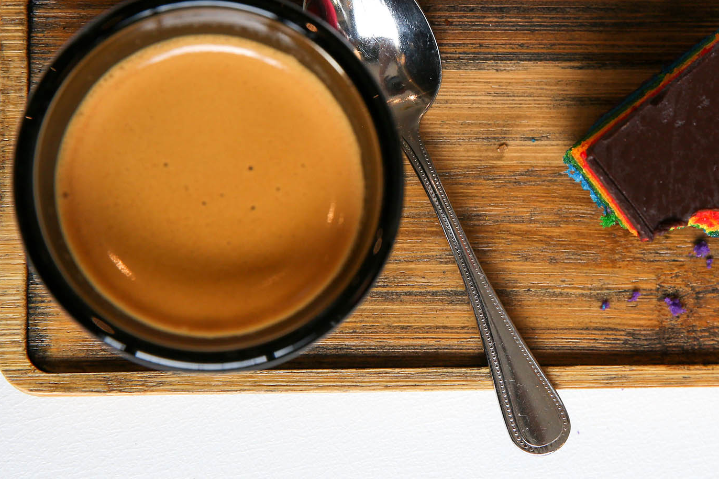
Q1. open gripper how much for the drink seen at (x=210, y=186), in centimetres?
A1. approximately 7.0 cm

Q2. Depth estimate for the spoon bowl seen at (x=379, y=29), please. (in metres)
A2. approximately 0.205 m

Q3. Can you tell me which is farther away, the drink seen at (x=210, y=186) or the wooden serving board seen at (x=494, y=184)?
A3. the wooden serving board

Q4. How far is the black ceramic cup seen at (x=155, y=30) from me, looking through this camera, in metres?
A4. approximately 0.177 m

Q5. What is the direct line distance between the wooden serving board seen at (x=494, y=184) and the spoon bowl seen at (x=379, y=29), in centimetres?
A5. approximately 5.0 cm

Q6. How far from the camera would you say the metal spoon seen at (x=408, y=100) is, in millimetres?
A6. approximately 205 mm

